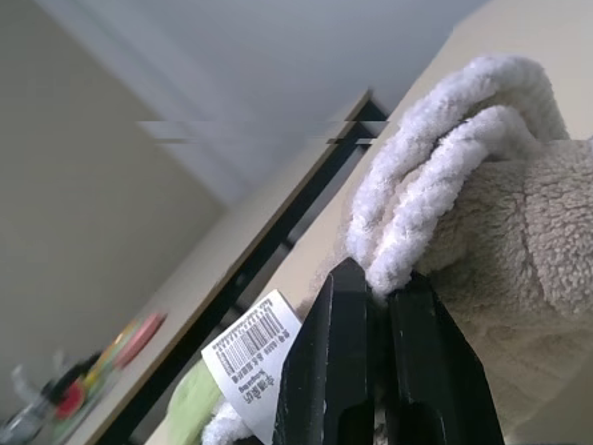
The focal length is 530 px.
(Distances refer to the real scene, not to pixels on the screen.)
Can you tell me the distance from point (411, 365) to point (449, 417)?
0.012 meters

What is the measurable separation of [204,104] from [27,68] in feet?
2.219

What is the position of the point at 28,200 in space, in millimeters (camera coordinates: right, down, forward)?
(-999, -79, 1992)

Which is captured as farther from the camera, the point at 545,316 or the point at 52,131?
the point at 52,131

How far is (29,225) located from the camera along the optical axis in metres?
1.984

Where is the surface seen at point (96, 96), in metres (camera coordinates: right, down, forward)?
(-0.793, -0.498, 2.118)

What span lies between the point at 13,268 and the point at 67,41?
0.905m

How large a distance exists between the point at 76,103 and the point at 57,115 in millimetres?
85

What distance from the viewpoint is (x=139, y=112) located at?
7.111ft

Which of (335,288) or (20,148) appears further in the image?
(20,148)

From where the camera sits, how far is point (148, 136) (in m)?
2.170

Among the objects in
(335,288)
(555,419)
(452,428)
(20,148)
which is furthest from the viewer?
(20,148)

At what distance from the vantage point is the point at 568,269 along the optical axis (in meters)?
0.112

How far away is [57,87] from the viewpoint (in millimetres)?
2071

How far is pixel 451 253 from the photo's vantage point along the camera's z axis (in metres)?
0.123

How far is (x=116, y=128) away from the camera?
213.0 centimetres

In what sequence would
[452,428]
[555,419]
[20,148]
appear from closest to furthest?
[452,428], [555,419], [20,148]

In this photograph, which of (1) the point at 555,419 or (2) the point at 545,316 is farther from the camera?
(1) the point at 555,419

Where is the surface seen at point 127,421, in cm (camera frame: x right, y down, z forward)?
(-37.8, 44.8, 118.0)

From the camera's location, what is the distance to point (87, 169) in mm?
2074

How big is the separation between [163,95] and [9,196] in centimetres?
70.2

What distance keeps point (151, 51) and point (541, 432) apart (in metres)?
2.222

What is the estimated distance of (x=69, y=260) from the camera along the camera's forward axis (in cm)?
201.5
